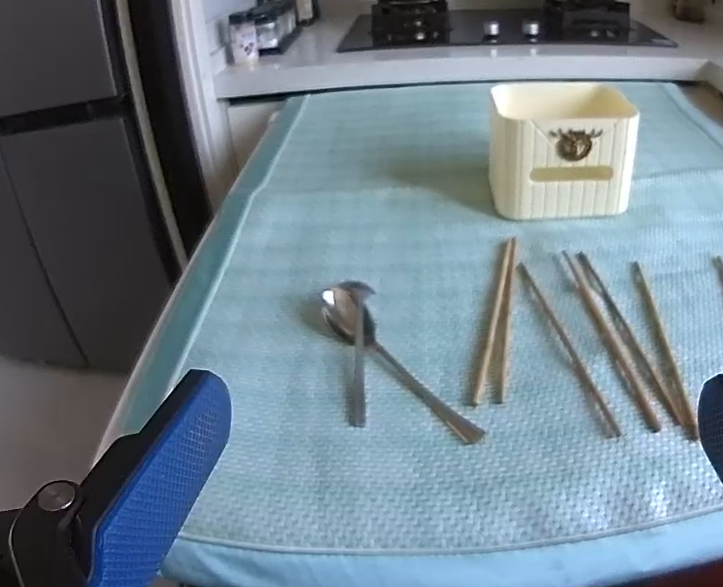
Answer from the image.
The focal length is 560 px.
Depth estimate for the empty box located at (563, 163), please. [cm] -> 57 cm.
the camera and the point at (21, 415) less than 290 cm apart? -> Yep.
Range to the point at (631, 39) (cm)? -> 105 cm.
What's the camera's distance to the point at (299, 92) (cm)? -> 108 cm.
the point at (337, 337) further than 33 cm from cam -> Yep.
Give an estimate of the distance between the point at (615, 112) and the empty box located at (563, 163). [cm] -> 12 cm.
